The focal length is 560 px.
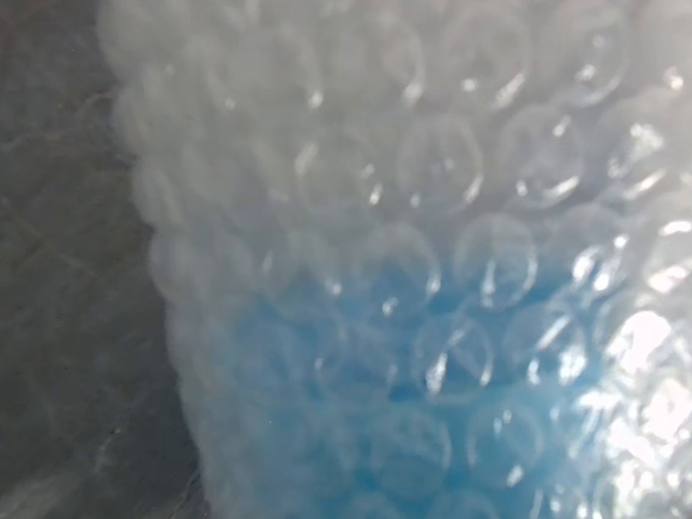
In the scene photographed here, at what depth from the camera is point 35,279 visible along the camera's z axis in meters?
0.100

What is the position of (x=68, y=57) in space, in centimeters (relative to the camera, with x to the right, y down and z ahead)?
(-4.3, -3.1, 10.0)

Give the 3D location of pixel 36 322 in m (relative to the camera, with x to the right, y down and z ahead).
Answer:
(-0.049, 0.010, 0.100)

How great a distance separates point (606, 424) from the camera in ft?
0.210

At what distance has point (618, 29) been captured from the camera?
50 millimetres

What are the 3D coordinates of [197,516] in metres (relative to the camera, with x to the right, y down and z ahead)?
(-0.029, 0.049, 0.119)

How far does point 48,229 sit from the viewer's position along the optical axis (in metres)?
0.101

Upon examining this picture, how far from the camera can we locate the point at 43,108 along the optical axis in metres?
0.099

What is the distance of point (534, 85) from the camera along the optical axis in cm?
5.2

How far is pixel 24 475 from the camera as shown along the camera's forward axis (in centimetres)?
10.1

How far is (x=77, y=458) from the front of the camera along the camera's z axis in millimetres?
105

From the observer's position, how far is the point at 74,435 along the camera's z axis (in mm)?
105
